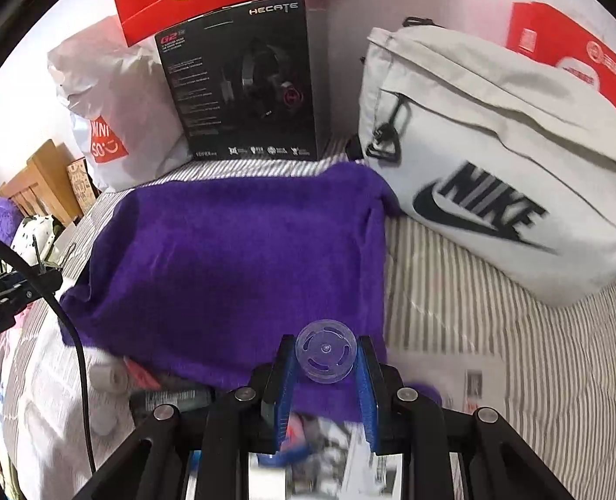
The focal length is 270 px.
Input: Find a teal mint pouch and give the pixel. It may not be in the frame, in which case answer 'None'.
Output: None
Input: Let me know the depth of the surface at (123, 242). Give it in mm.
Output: 293mm
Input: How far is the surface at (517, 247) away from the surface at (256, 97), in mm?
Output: 334mm
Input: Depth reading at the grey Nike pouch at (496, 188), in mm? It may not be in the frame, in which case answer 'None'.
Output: 174mm
